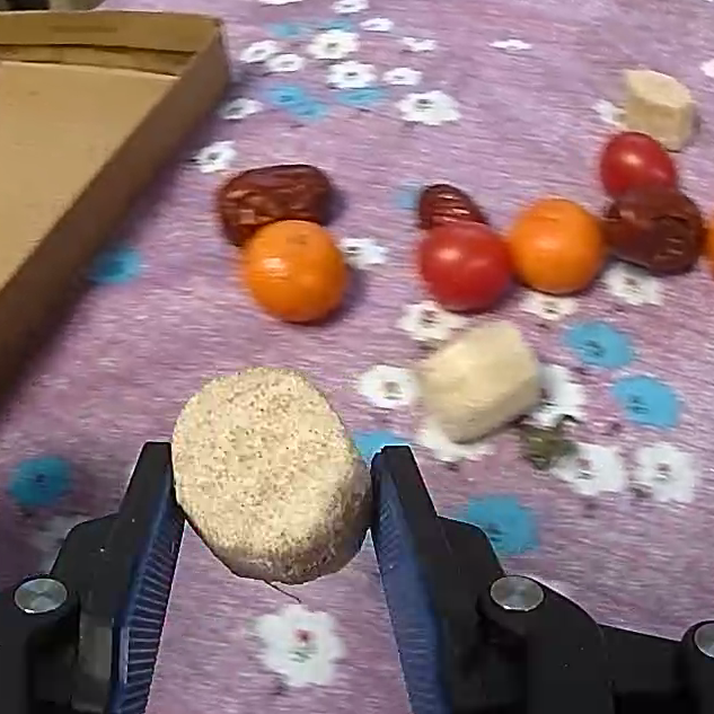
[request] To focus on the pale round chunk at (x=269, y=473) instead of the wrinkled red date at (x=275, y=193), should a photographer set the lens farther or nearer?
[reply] nearer
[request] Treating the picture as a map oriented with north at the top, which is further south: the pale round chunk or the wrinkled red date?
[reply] the pale round chunk
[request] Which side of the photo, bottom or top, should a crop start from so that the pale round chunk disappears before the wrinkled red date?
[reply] bottom
